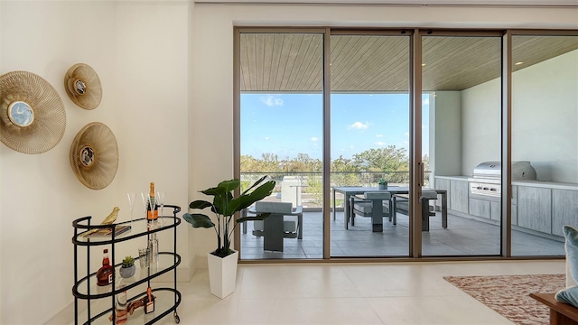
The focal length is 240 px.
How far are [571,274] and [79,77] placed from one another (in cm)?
373

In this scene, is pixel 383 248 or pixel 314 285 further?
pixel 383 248

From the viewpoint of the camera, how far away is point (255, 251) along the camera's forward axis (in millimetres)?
3189

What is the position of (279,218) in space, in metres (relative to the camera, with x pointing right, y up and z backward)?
(-0.13, -0.75, -3.22)

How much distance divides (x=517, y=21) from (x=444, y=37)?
84 centimetres

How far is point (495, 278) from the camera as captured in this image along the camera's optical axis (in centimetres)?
269

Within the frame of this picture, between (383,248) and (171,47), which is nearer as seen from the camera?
(171,47)

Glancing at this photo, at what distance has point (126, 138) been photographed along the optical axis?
2629 millimetres

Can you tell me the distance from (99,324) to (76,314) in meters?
0.42

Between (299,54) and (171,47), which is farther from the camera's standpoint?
(299,54)

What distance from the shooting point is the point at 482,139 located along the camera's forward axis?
3332 millimetres

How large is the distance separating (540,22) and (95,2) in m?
5.13

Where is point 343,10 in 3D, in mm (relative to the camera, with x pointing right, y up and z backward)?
(679, 1891, -2996)

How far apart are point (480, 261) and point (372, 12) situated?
3502 millimetres

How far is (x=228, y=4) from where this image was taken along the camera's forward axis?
296 cm

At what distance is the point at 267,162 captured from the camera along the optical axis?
3.21 metres

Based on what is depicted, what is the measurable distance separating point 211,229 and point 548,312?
3.32 meters

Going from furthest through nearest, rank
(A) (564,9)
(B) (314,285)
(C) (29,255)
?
(A) (564,9) > (B) (314,285) > (C) (29,255)

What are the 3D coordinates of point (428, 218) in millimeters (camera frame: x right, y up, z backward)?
(1894, -766, -3273)

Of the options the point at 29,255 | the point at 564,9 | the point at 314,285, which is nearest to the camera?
the point at 29,255

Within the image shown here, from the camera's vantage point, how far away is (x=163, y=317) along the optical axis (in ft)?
6.24

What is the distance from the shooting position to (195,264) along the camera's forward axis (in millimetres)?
2906

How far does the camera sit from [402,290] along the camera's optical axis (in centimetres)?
243
